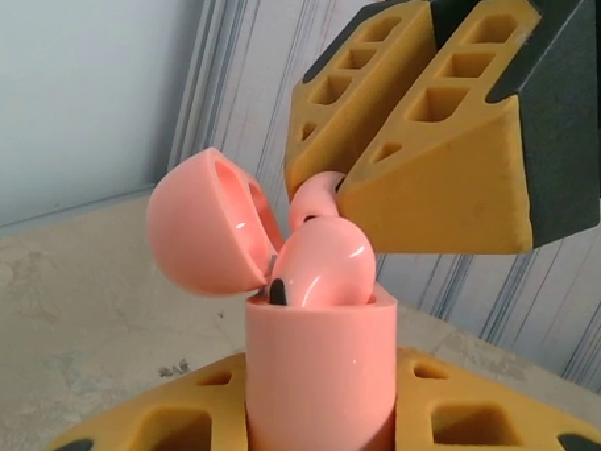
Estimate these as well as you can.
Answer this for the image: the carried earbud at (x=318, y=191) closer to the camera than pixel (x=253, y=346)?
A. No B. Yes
A.

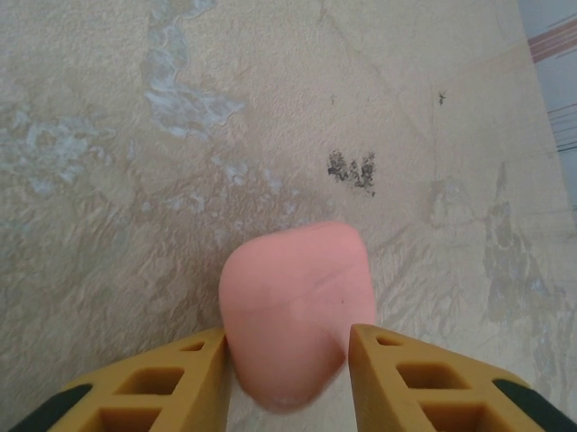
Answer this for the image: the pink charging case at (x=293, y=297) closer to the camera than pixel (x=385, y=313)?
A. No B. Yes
B.

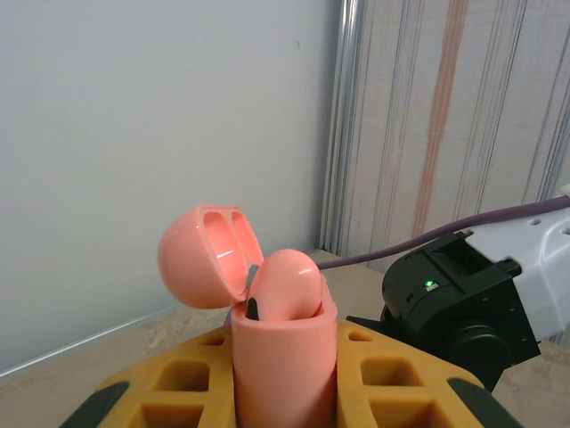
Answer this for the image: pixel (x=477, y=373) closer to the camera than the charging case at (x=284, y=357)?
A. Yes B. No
B.

